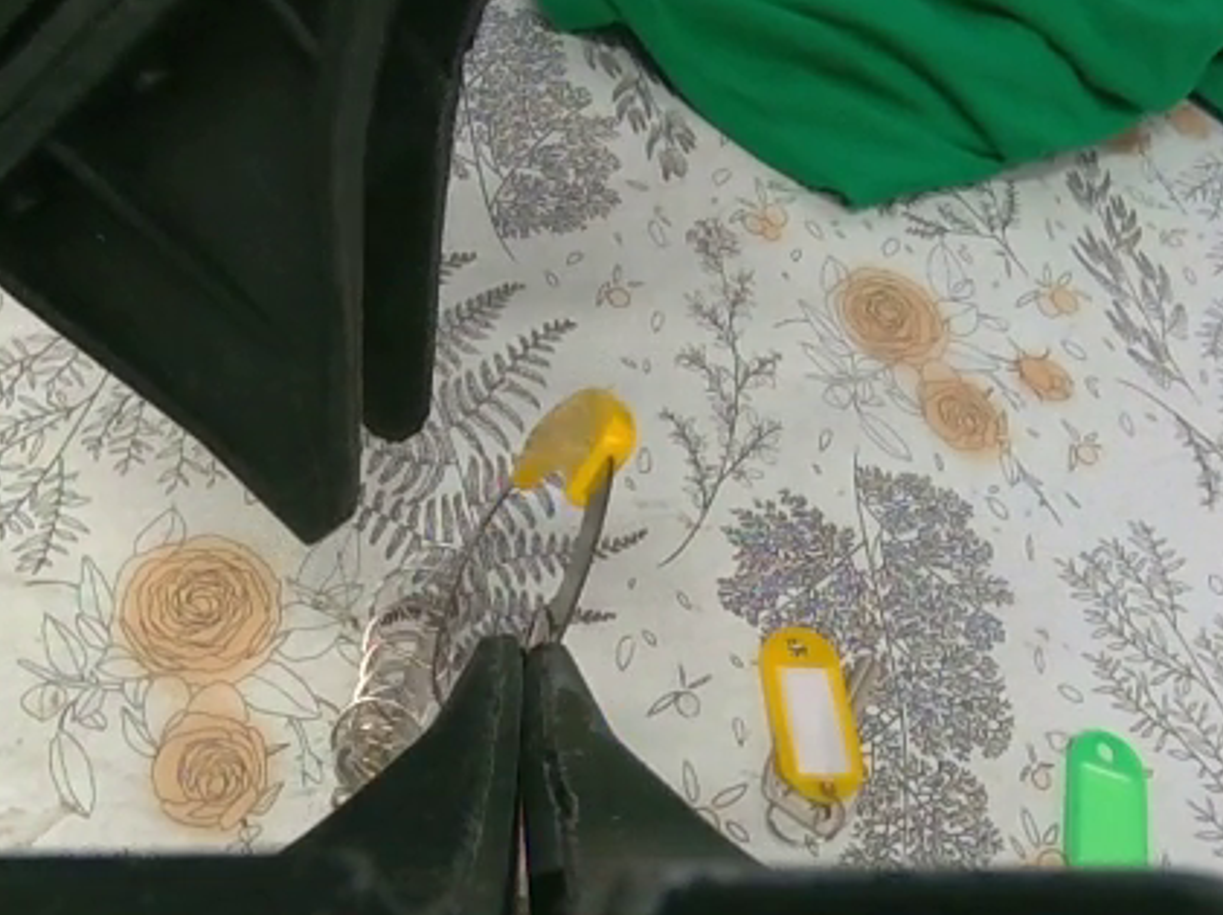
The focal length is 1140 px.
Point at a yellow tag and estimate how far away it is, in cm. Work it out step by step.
Pixel: (800, 669)
Edges: (795, 629), (827, 803)
Size in pixels = √((827 - 795)² + (803 - 629)²) = 177 px
Real size ≈ 4.8 cm
Distance from the camera = focal length × real size / size in pixels = 1140 × 4.8 / 177 = 30.9 cm
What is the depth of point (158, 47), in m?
0.160
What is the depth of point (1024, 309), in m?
0.386
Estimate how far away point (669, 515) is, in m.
0.318
